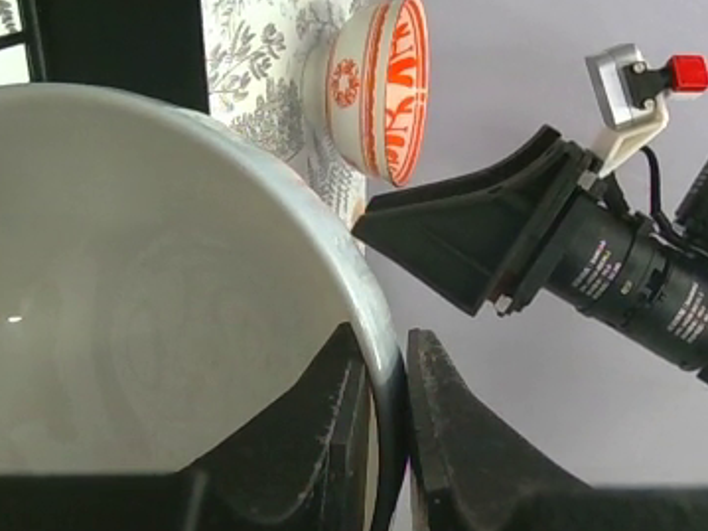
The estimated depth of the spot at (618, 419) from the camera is 69.5 centimeters.
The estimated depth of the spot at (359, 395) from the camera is 11.7 centimeters.
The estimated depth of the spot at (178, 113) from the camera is 14.1 centimeters.
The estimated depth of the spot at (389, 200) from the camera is 43.0 centimeters.
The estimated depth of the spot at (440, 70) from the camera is 61.4 centimeters.
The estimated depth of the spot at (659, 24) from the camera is 55.6 centimeters.
